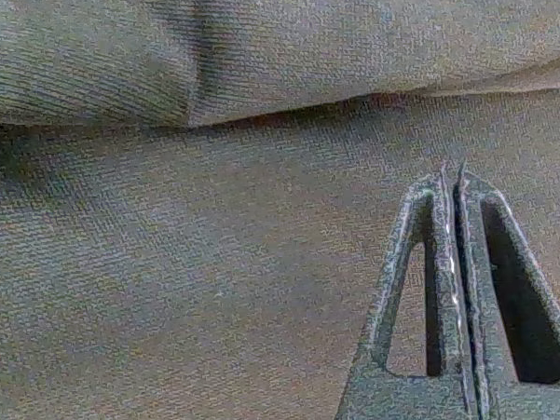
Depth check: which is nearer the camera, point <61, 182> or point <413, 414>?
Point <413, 414>.

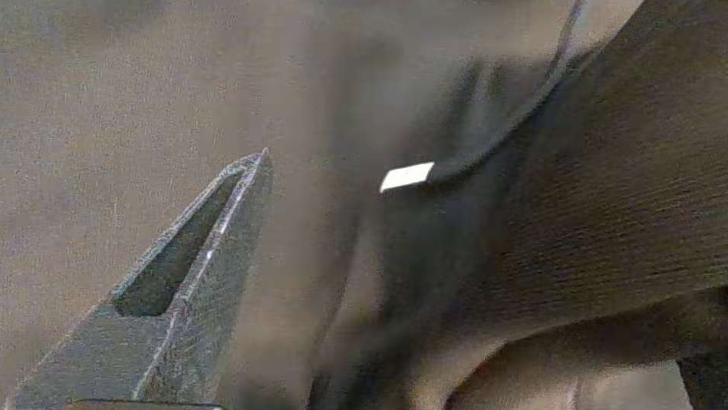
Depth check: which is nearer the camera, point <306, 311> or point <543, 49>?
Point <306, 311>.

